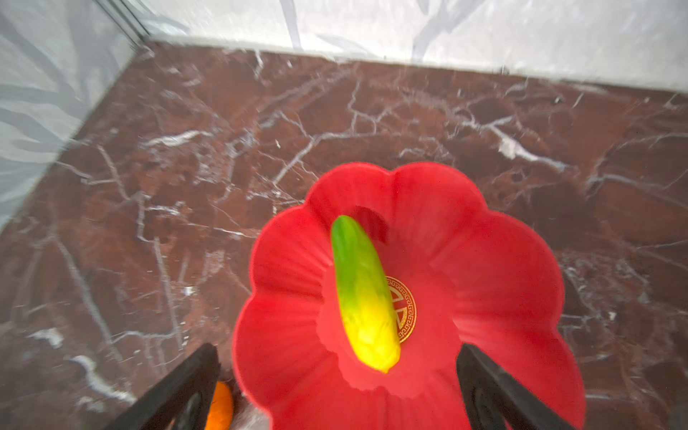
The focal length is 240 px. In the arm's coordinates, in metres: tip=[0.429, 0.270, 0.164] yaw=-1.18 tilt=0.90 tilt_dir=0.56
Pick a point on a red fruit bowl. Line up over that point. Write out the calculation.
Red fruit bowl: at (471, 267)
Spot straight below the gripper: (361, 341)
Gap right in the image ≈ 0.098 m
Gap up in the image ≈ 0.055 m
Image right, in the arm's axes = (cos(yaw), sin(yaw)) = (cos(-1.18), sin(-1.18)) = (0.381, -0.925)
Image up, in the arm's axes = (-sin(yaw), cos(yaw)) = (0.925, 0.381)
Move = gap right × image right + gap up × image up = 0.098 × (0.381, -0.925) + 0.055 × (0.925, 0.381) = (0.088, -0.070) m
New position = tip + move = (0.429, 0.270) + (0.088, -0.070) = (0.517, 0.200) m
Distance to move = √(0.088² + (-0.070)²) = 0.112 m
Lined up before the move (within 0.02 m)? 0.112 ≥ 0.02, so no
